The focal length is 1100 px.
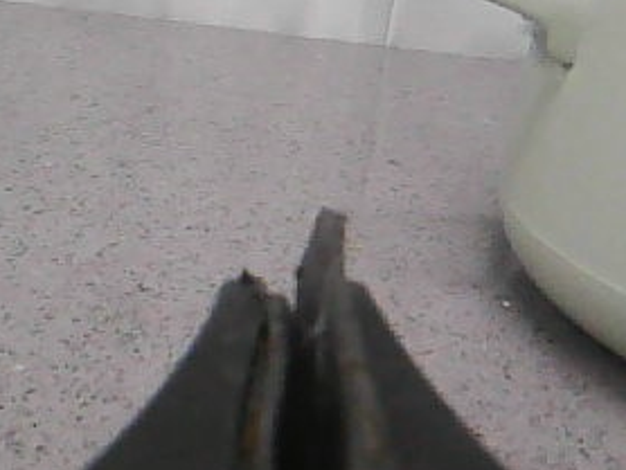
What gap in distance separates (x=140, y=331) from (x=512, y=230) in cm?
13.5

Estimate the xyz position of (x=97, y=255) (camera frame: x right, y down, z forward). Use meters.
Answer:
(-0.079, 0.007, 0.408)

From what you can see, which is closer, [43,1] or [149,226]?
[149,226]

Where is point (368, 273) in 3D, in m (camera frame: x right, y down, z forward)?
(0.021, 0.014, 0.422)

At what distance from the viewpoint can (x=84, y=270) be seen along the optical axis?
0.395 m

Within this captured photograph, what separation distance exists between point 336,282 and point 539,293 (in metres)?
0.310

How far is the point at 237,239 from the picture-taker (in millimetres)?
436

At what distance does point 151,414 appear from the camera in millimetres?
91

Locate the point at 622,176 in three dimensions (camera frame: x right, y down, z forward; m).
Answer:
(0.094, -0.018, 0.336)

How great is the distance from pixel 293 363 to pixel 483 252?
0.340 meters

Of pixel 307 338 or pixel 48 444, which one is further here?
pixel 48 444

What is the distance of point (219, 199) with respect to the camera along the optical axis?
18.66 inches

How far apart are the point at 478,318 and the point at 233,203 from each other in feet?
0.413

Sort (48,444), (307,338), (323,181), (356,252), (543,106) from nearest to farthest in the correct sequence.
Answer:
(307,338) < (48,444) < (543,106) < (356,252) < (323,181)

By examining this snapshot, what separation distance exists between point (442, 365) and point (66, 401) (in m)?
0.120

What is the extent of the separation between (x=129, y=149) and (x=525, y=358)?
228 millimetres

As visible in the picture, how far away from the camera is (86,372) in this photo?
0.332m

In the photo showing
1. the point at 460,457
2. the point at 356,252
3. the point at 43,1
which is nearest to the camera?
the point at 460,457

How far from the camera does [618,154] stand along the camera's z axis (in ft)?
1.106

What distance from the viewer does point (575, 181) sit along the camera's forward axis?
35.4cm

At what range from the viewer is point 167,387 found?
0.322 feet

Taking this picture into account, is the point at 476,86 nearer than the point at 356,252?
No

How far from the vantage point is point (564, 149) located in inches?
14.17
